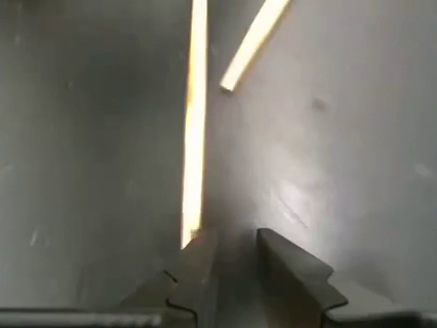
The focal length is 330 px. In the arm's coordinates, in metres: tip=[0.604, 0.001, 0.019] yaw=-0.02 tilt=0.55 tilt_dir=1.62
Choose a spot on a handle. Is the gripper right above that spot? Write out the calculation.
Handle: pixel (189, 221)
Spot straight below the gripper: (239, 241)
Error right in the picture ≈ -0.017 m
Error up in the picture ≈ 0.007 m
Picture right, in the arm's axes = (cos(yaw), sin(yaw)) = (cos(-0.02), sin(-0.02)) = (1.000, -0.020)
Picture up, in the arm's axes = (-sin(yaw), cos(yaw)) = (0.020, 1.000)
Move = error right × picture right + error up × picture up = -0.017 × (1.000, -0.020) + 0.007 × (0.020, 1.000) = (-0.017, 0.007) m
New position = tip + move = (0.604, 0.001) + (-0.017, 0.007) = (0.587, 0.008) m
Distance to move = √((-0.017)² + 0.007²) = 0.018 m
Lined up (within 0.02 m)? 0.018 < 0.02, so yes
